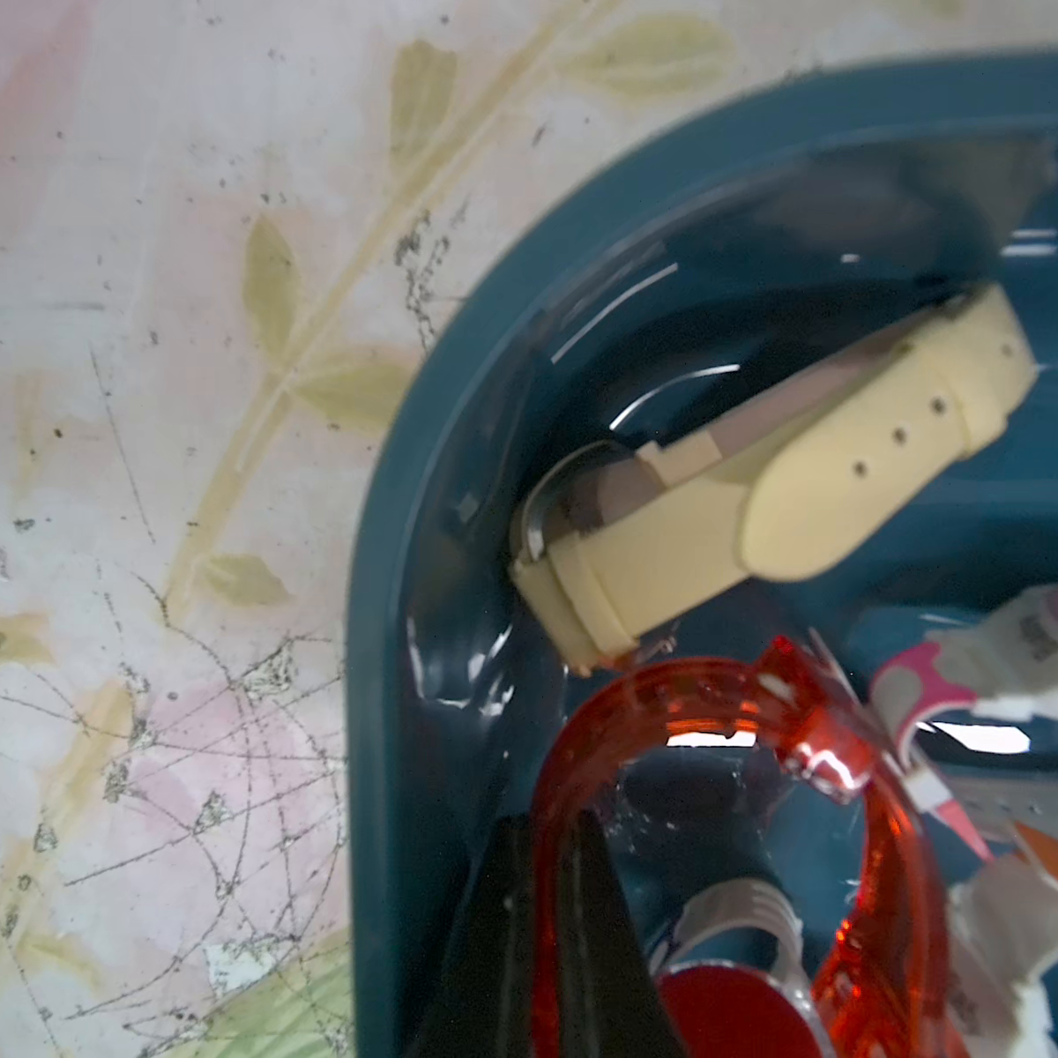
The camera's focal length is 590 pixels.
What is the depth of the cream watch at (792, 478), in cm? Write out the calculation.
Physical size: about 7.4 cm
Edges: (528, 605), (1034, 364)
Size in pixels = sqrt((1034 - 528)^2 + (605 - 364)^2) = 560 px
Depth = focal length * physical size / size in pixels = 590 * 7.4 / 560 = 7.8 cm
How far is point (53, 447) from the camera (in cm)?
13.2
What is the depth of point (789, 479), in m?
0.073
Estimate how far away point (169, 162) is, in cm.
11.9
